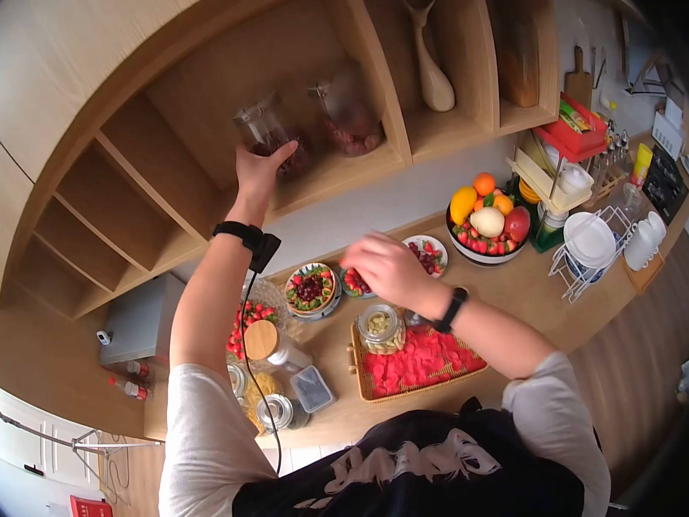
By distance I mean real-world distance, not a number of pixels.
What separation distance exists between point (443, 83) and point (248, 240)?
0.49 metres

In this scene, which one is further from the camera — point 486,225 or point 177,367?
point 486,225

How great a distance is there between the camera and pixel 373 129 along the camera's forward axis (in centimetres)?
43.2

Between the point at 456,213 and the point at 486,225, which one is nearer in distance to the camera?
the point at 486,225

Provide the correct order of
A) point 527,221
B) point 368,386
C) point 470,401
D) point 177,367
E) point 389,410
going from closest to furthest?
point 177,367, point 470,401, point 527,221, point 389,410, point 368,386

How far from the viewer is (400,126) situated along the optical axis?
37.1 cm

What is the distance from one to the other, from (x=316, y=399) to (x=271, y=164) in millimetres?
594

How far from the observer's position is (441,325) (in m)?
0.36

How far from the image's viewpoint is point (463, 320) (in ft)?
1.14

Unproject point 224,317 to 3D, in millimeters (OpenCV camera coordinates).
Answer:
(-161, 81, 327)

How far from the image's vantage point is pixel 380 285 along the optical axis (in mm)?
359

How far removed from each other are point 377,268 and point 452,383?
16.90 inches

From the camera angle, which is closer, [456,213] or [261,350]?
[261,350]

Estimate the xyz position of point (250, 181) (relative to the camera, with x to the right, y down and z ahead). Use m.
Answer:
(-0.145, -0.120, 0.381)

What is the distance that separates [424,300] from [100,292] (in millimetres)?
853

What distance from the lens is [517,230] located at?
0.53m

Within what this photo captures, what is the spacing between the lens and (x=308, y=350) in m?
0.76

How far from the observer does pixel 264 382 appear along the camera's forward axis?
2.168ft

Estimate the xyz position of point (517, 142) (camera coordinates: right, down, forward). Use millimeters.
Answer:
(517, -328, 598)

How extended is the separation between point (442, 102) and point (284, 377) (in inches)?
32.79

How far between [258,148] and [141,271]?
415 mm

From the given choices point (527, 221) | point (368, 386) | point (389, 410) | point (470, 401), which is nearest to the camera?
point (470, 401)

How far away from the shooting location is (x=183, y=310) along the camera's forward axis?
29.5 centimetres
